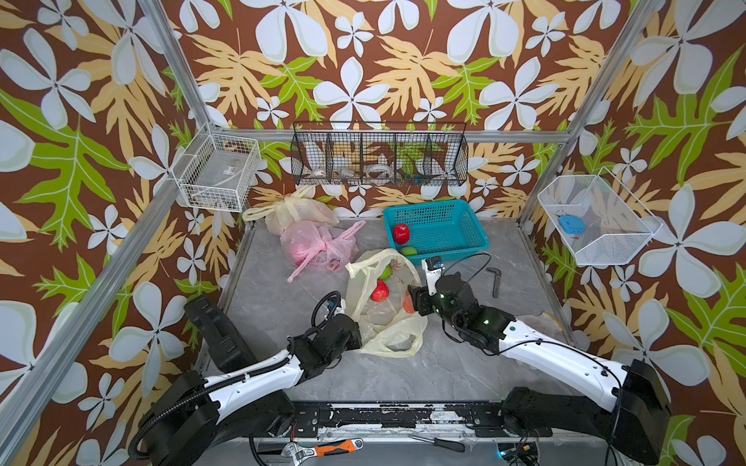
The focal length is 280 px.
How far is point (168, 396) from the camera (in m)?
0.442
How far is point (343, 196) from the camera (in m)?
1.178
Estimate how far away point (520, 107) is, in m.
0.891
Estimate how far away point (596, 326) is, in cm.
84.9
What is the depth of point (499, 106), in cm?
89.0
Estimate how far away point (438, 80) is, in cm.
82.7
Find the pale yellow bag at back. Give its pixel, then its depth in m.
(298, 206), 1.070 m
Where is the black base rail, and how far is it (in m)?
(307, 419), 0.756 m
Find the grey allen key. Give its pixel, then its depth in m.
(495, 291), 1.006 m
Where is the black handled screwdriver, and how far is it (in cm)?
(455, 445), 71.3 cm
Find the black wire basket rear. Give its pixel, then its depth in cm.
(330, 152), 97.9 cm
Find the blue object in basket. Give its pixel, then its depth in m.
(572, 224), 0.849 m
